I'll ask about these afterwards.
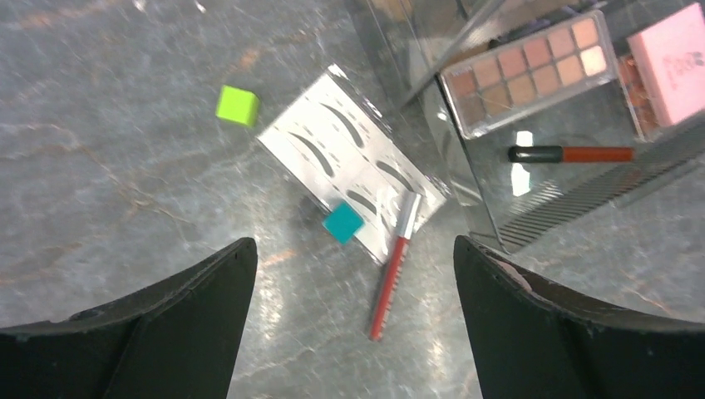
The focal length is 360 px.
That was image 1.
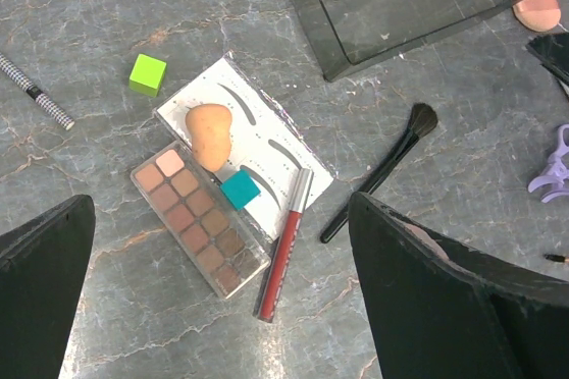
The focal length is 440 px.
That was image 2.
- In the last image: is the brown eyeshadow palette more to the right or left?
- left
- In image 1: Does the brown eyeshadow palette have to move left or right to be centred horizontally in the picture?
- left
